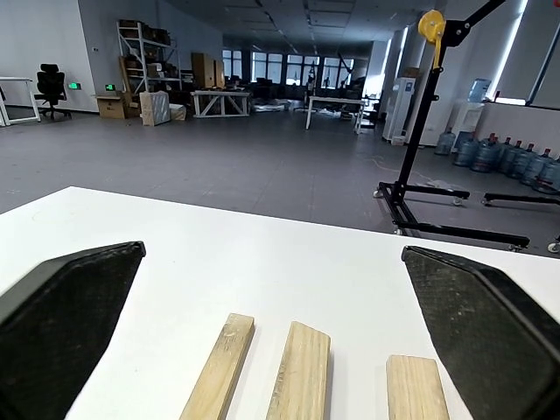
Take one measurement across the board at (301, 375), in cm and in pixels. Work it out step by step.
Real size ≈ 3.6 cm
Edges: (279, 370), (326, 382)
Size in the image = √((326 - 279)² + (382 - 370)²) = 49 px
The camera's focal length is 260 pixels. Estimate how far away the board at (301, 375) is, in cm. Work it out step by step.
Distance = focal length · real size / size in the image = 260 · 3.6 / 49 = 19.1 cm
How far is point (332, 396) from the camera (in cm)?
20.5
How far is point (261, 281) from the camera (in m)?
0.316
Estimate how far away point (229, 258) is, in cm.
35.1
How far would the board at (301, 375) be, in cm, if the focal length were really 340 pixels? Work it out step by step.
Distance = focal length · real size / size in the image = 340 · 3.6 / 49 = 25.0 cm
